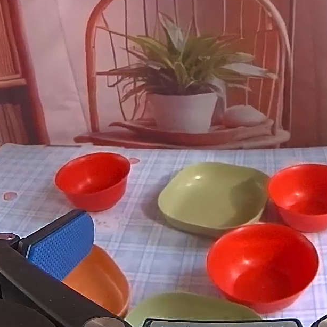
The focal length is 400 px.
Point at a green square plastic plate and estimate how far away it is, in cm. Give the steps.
Location: (211, 198)
Edge pixels: (160, 192), (264, 207)
Apparent size = √((264 - 160)² + (207 - 192)²) = 105 px
Physical size ≈ 14.7 cm
Distance = focal length · physical size / apparent size = 400 · 14.7 / 105 = 56.0 cm
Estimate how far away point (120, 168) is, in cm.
60.2
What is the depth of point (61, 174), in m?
0.574
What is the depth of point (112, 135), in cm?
85.5
